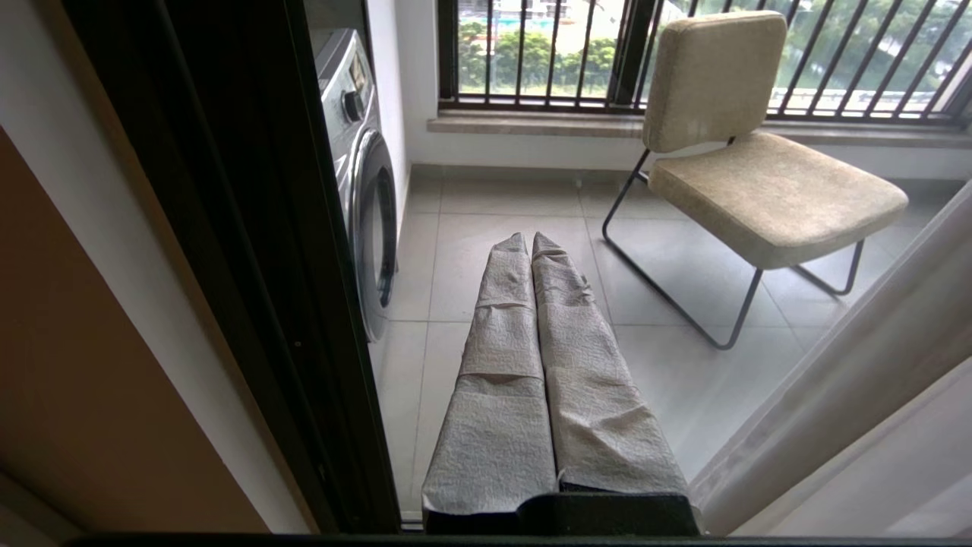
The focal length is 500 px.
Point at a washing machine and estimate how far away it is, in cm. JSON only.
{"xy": [345, 82], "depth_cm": 93.4}
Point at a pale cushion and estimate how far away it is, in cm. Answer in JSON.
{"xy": [781, 200], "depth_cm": 141.3}
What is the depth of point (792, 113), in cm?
204.3
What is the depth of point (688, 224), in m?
1.92
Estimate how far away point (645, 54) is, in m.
1.88
